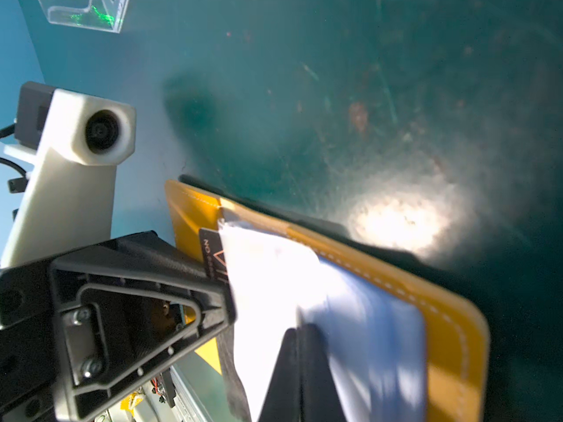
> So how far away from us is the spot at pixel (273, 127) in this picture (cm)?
about 9.0cm
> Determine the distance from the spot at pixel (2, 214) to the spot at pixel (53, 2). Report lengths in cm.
about 60.2cm
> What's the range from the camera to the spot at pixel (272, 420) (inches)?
about 2.6in
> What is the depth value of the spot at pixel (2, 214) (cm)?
about 58.2cm
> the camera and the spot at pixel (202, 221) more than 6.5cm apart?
yes
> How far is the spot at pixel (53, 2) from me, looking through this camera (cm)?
about 14.6cm
